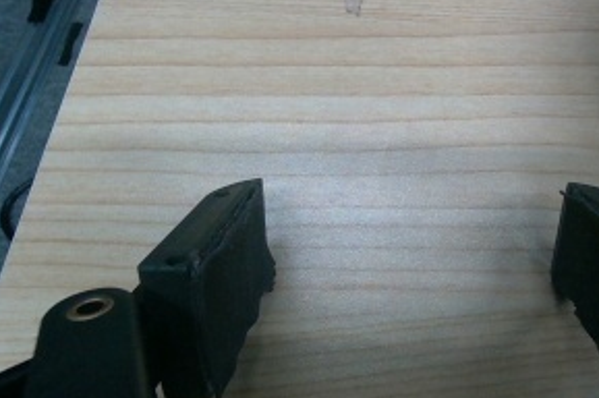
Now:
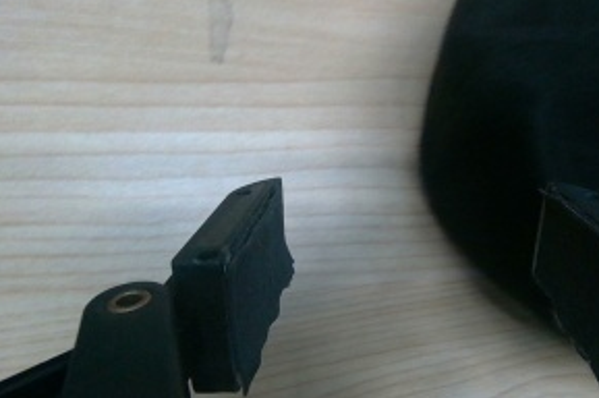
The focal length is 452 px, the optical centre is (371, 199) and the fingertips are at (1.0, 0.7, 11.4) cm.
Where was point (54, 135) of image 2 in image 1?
[164, 99]
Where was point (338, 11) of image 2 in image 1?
out of view
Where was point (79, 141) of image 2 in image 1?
[191, 106]
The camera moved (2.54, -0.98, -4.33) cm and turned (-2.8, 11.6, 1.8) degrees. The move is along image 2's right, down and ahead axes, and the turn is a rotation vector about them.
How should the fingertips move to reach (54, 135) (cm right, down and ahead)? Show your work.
Same point in image 1: (164, 99)
Lens distortion: small
With the camera's turn undone = (164, 99) rotated by (2.8, -11.6, -1.8) degrees = (32, 70)
Disparity in y = 70 − 135 = -65 px
Pixels from centre = 70 − 199 = -129 px
Depth = (focal length × move down − pixels from centre × move ahead) ÷ disparity = (452 × (-0.98) − (-129) × (-4.33)) ÷ (-65) = (-442.96 − 558.57) ÷ (-65) = -1001.53 ÷ (-65) = 15.4 cm
Right of the camera = (x − centre x) × depth ÷ focal length = (54 − 371) × 15.4 ÷ 452 = -10.8 cm
Down from the camera = (y − centre y) × depth ÷ focal length = (135 − 199) × 15.4 ÷ 452 = -2.2 cm
From the fingertips = (right, down, depth) − fingertips = (-10.8, -2.2, 15.4) − (1.0, 0.7, 11.4) = (-11.8, -2.9, 4.0) cm
Between the fingers? no
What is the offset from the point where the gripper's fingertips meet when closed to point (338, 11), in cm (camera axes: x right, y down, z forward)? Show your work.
Same point in image 1: out of view, so can't triangulate
Estimated depth ≈ 19.8 cm
Right of the camera = (x − centre x) × depth ÷ focal length = (338 − 371) × 19.8 ÷ 452 = -1.4 cm
Down from the camera = (y − centre y) × depth ÷ focal length = (11 − 199) × 19.8 ÷ 452 = -8.2 cm
From the fingertips = (right, down, depth) − fingertips = (-1.4, -8.2, 19.8) − (1.0, 0.7, 11.4) = (-2.4, -8.9, 8.4) cm
Between the fingers? no
